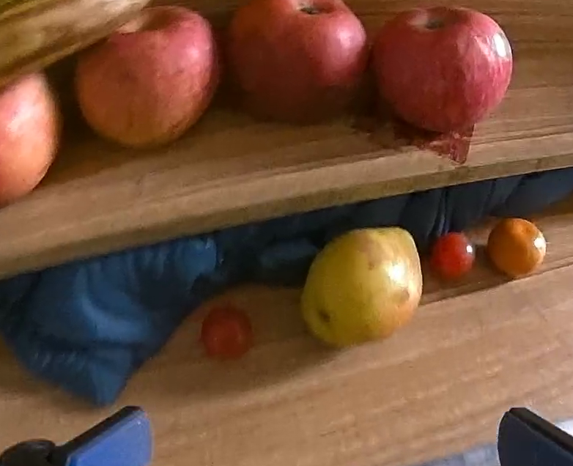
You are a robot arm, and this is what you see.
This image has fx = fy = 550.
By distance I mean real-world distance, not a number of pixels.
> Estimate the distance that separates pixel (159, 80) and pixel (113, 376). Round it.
0.13m
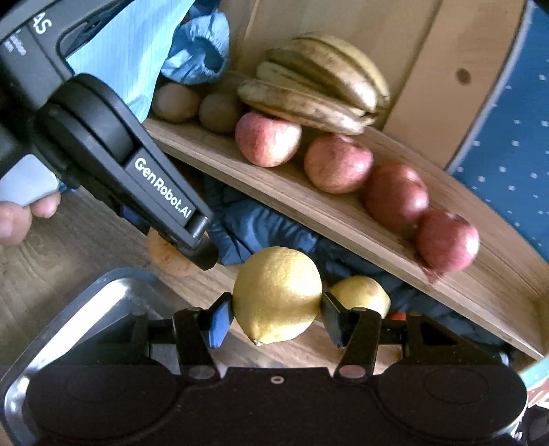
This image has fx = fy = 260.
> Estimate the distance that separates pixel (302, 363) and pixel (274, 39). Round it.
0.35m
